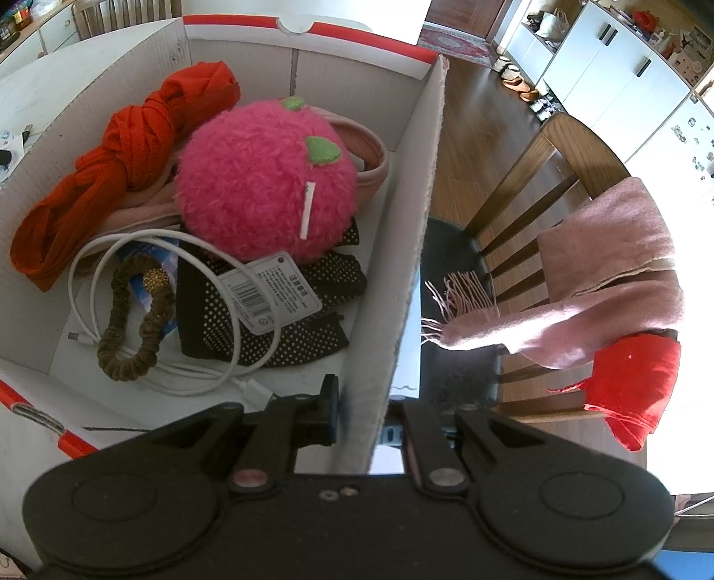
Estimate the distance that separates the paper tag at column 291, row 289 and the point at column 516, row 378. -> 518 mm
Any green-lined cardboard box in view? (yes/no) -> no
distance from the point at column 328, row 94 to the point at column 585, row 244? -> 386 mm
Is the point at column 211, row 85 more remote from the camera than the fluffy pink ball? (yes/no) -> yes
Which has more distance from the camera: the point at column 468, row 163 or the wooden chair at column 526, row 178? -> the point at column 468, row 163
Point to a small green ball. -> There isn't a small green ball in this view.
